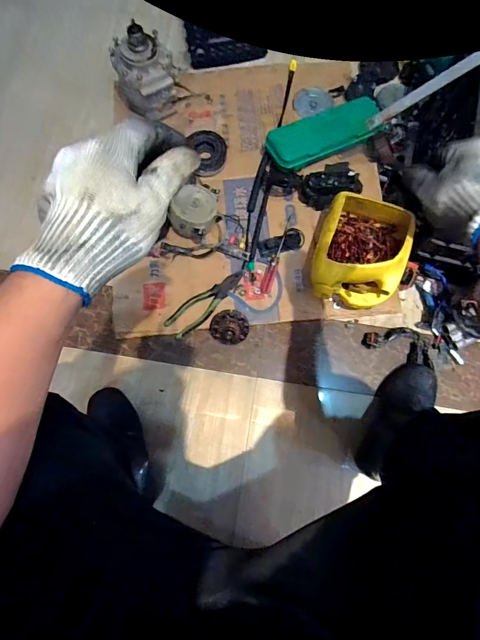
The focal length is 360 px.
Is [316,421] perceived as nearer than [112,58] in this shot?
Yes

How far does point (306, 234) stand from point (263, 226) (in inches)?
3.94

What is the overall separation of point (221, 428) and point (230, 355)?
148mm

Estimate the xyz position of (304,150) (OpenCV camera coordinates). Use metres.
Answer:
(0.145, -0.381, 0.807)

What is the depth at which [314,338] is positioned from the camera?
76.5cm

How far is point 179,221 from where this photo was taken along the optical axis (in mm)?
766

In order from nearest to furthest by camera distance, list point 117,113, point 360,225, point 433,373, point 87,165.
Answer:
point 87,165
point 433,373
point 360,225
point 117,113

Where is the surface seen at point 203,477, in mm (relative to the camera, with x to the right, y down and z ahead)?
(-70, 305, 694)

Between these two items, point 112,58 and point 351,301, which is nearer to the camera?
point 351,301

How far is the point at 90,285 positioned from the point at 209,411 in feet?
1.766

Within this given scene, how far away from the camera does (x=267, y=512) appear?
2.228ft

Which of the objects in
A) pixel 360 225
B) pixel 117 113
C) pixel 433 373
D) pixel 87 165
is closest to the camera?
pixel 87 165

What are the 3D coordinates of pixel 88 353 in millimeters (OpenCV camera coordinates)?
(-315, 69, 743)

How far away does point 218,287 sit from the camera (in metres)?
0.780

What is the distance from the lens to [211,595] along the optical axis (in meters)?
0.343

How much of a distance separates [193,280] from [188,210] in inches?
5.91

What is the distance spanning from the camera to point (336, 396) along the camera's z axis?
0.739 meters

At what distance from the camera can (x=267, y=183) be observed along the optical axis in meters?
0.849

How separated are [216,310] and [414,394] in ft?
1.386

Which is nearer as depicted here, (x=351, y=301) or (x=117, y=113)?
(x=351, y=301)

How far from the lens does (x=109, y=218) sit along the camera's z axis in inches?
8.90

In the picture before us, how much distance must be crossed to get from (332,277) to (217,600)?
1.811 feet

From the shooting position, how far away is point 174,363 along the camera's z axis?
2.522 ft
